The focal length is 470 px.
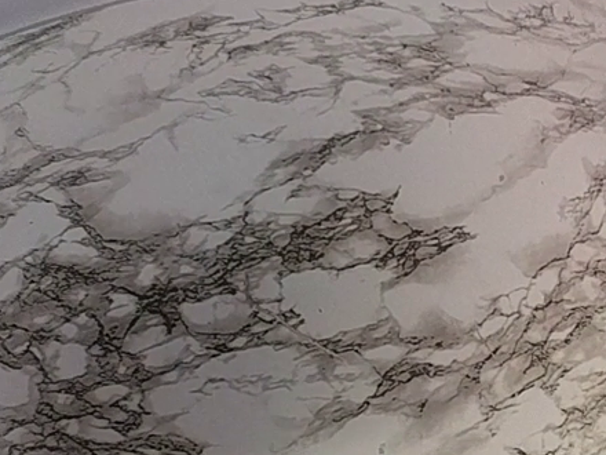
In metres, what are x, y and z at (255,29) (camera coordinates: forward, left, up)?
(0.378, 0.043, 0.171)

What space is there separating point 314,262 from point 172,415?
0.117 meters

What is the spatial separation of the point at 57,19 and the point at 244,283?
34.8 cm

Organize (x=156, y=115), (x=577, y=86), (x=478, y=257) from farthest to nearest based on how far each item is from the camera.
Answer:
(x=577, y=86)
(x=156, y=115)
(x=478, y=257)

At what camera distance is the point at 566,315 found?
25.5 cm

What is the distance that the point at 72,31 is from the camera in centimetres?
38.2

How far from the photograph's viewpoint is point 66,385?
0.229 m

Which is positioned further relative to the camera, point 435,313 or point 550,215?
point 550,215

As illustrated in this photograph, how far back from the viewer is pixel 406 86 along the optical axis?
347mm

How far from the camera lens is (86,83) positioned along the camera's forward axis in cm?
34.4

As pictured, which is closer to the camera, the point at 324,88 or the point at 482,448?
the point at 482,448

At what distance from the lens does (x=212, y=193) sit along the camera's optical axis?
11.49 inches

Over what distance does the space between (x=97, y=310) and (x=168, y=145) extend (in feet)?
0.403

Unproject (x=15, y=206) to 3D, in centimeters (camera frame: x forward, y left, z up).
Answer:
(28.6, 20.2, 1.8)

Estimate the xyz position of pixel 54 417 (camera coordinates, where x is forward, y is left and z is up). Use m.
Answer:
(0.219, 0.141, -0.101)

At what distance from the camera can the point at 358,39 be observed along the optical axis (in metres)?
0.375

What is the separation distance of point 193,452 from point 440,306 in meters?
0.159

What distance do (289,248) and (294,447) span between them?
113mm

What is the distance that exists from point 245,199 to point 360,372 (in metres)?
0.127

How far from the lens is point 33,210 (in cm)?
28.4

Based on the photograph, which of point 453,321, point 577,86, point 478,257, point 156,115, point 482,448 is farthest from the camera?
point 577,86

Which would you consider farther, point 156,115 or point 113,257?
point 156,115

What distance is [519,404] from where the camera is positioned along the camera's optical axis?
22.8 cm
